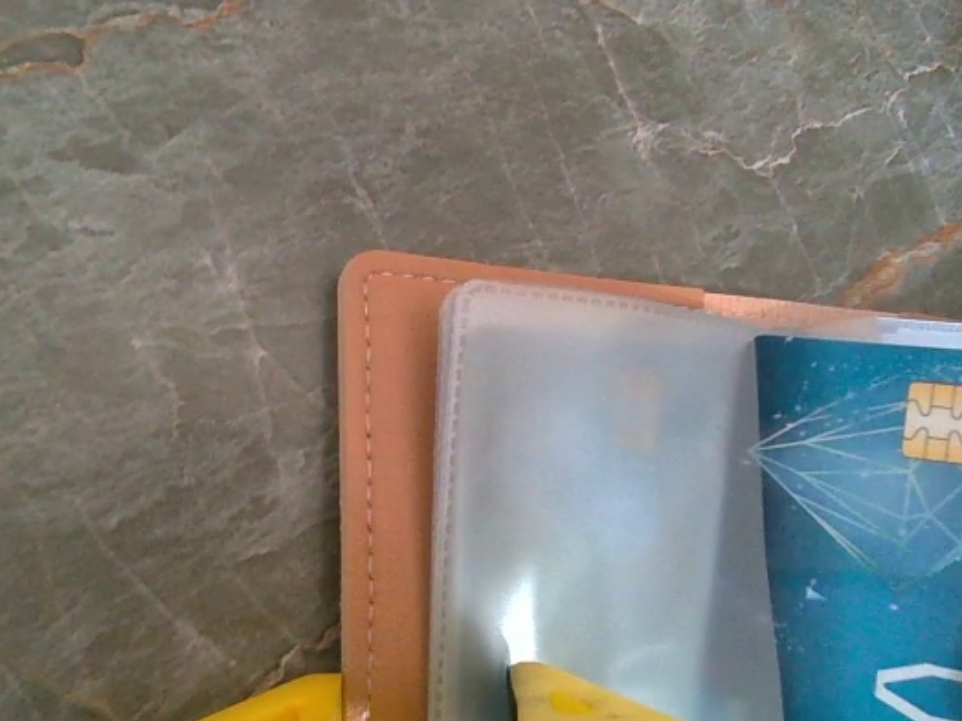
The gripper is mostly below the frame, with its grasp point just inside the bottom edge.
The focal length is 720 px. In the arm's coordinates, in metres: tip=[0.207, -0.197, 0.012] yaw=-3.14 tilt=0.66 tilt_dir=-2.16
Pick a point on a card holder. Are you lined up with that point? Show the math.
Card holder: at (597, 509)
Spot straight below the gripper: (437, 709)
Offset right in the picture ~ 0.022 m
Offset up in the picture ~ 0.026 m
Picture right, in the arm's axes = (cos(yaw), sin(yaw)) = (cos(-3.14), sin(-3.14)) = (-1.000, -0.002)
Picture up, in the arm's axes = (-sin(yaw), cos(yaw)) = (0.002, -1.000)
Move = offset right * picture right + offset up * picture up = 0.022 * (-1.000, -0.002) + 0.026 * (0.002, -1.000) = (-0.022, -0.026) m
Goal = tip + move = (0.207, -0.197) + (-0.022, -0.026) = (0.185, -0.223) m
Distance to move = sqrt((-0.022)**2 + (-0.026)**2) = 0.034 m
Lined up (within 0.02 m)? 0.034 >= 0.02, so no
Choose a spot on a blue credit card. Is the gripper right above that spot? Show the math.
Blue credit card: at (891, 444)
Spot straight below the gripper: (437, 709)
Offset right in the picture ~ 0.065 m
Offset up in the picture ~ 0.035 m
Picture right, in the arm's axes = (cos(yaw), sin(yaw)) = (cos(-3.14), sin(-3.14)) = (-1.000, -0.002)
Picture up, in the arm's axes = (-sin(yaw), cos(yaw)) = (0.002, -1.000)
Move = offset right * picture right + offset up * picture up = 0.065 * (-1.000, -0.002) + 0.035 * (0.002, -1.000) = (-0.065, -0.035) m
Goal = tip + move = (0.207, -0.197) + (-0.065, -0.035) = (0.142, -0.232) m
Distance to move = sqrt((-0.065)**2 + (-0.035)**2) = 0.074 m
Lined up (within 0.02 m)? 0.074 >= 0.02, so no
